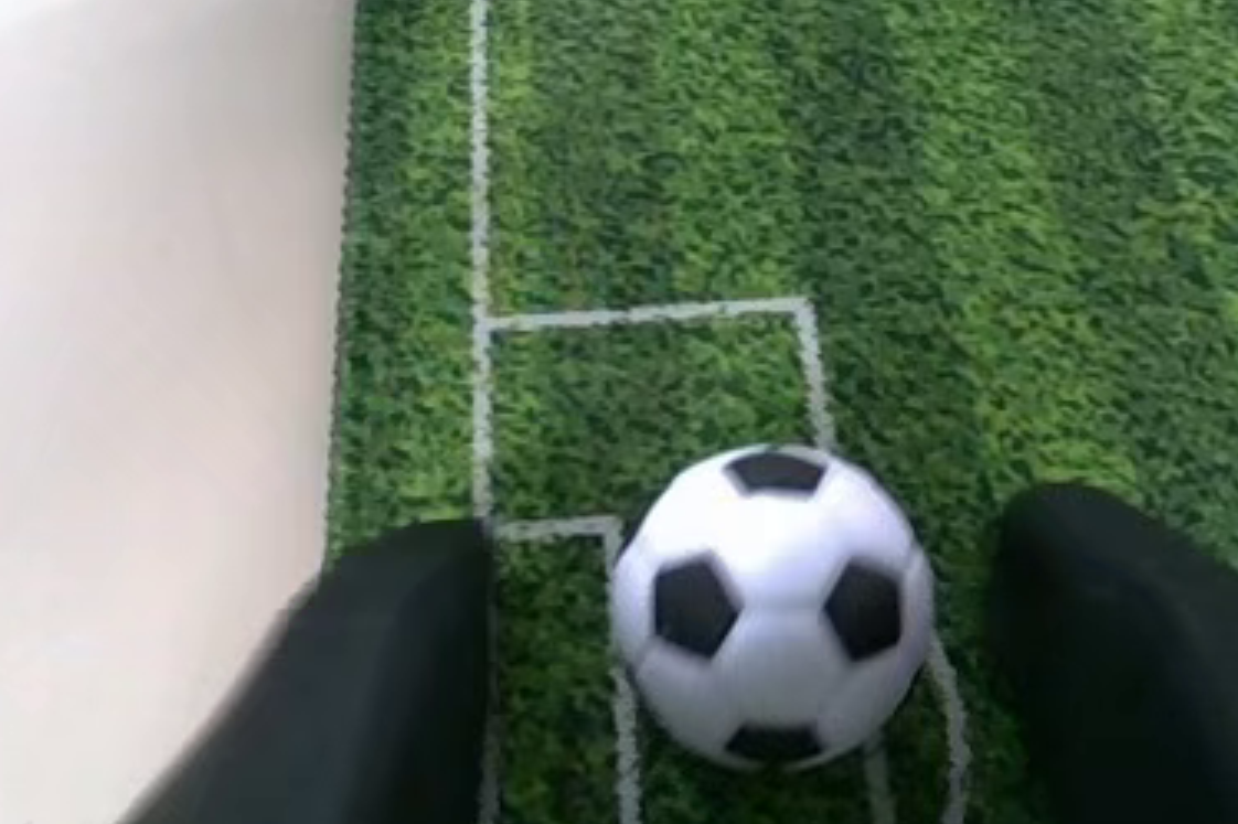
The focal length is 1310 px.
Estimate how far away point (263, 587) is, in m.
0.10
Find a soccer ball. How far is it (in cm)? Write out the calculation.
Position in the image: (772, 580)
Endpoints: (771, 448), (771, 766)
Apparent size = 766 - 448 = 318 px
Actual size ≈ 2.1 cm
Distance from the camera = focal length * actual size / apparent size = 1310 * 2.1 / 318 = 8.7 cm
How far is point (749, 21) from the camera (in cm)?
12.8
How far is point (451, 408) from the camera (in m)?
0.11
